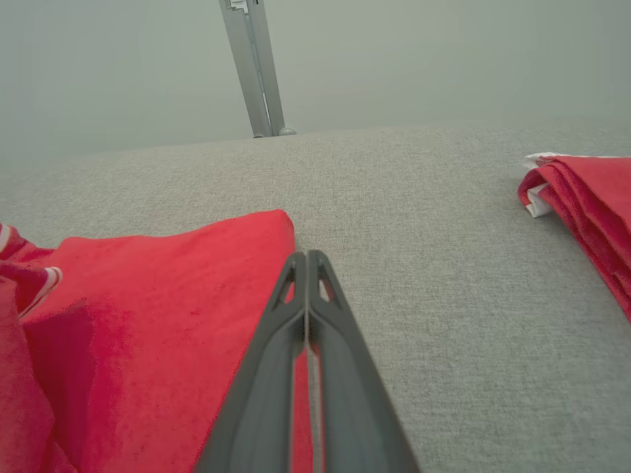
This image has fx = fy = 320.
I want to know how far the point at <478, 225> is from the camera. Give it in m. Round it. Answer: Around 0.22 meters
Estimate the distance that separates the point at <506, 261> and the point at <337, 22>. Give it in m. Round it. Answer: Around 0.49 meters
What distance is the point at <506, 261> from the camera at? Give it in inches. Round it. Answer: Around 8 inches
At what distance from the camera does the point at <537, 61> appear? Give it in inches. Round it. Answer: Around 21 inches
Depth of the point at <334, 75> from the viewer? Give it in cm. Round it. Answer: Around 57 centimeters
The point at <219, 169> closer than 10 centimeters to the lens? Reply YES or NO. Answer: NO
